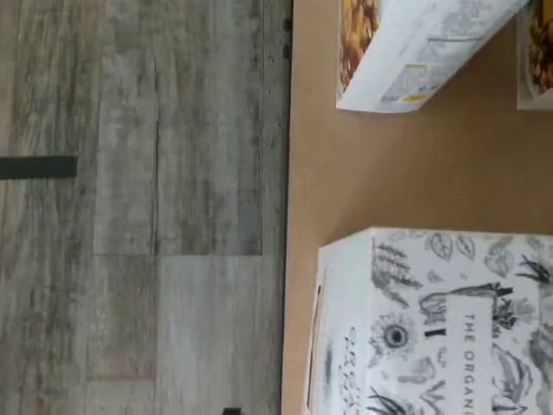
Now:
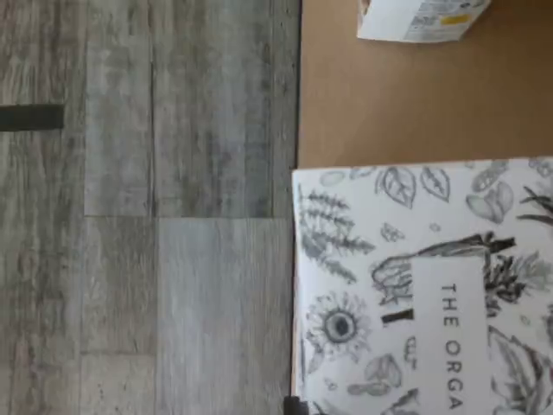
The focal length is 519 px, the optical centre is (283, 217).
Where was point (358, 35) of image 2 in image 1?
[337, 106]
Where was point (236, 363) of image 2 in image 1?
[228, 386]
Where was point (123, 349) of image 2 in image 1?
[126, 375]
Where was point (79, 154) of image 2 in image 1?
[90, 199]
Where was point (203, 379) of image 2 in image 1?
[198, 401]
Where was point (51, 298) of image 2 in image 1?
[60, 329]
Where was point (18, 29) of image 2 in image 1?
[37, 89]
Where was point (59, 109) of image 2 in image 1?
[72, 160]
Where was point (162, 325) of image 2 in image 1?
[161, 352]
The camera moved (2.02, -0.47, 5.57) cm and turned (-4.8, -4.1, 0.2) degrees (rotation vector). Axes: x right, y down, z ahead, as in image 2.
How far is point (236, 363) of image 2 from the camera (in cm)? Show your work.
Match in image 1: (228, 386)
Lens distortion: small
Corrected for the turn = (228, 386) rotated by (4.8, 4.1, -0.2) degrees = (267, 338)
Disparity in x = 267 - 236 = 31 px
Pixels from centre = 267 - 283 = -16 px
Depth = (focal length * move right - pixels from centre * move ahead) / disparity = (519 * 2.02 - (-16) * 5.57) / 31 = (1048.38 - (-89.12)) / 31 = 1137.5 / 31 = 36.7 cm
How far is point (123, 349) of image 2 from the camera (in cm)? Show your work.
Match in image 1: (126, 375)
Lens distortion: small
Corrected for the turn = (126, 375) rotated by (4.8, 4.1, -0.2) degrees = (169, 327)
Disparity in x = 169 - 123 = 46 px
Pixels from centre = 169 - 283 = -114 px
Depth = (focal length * move right - pixels from centre * move ahead) / disparity = (519 * 2.02 - (-114) * 5.57) / 46 = (1048.38 - (-634.98)) / 46 = 1683.36 / 46 = 36.6 cm
